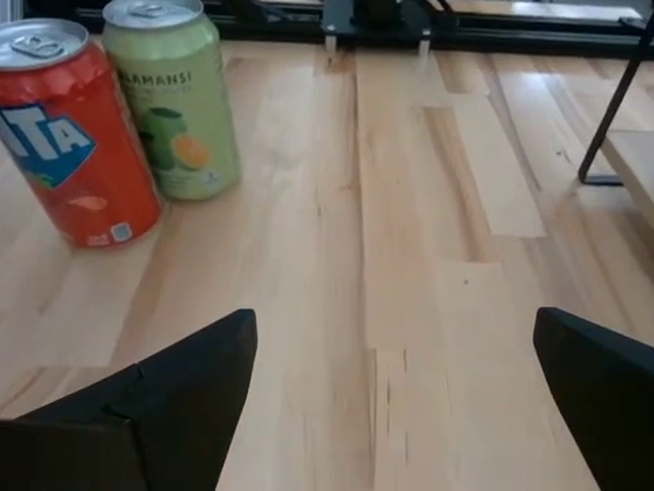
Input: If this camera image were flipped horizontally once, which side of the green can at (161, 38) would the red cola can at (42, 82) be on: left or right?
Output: Right.
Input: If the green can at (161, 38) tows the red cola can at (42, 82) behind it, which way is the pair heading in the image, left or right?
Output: Right.
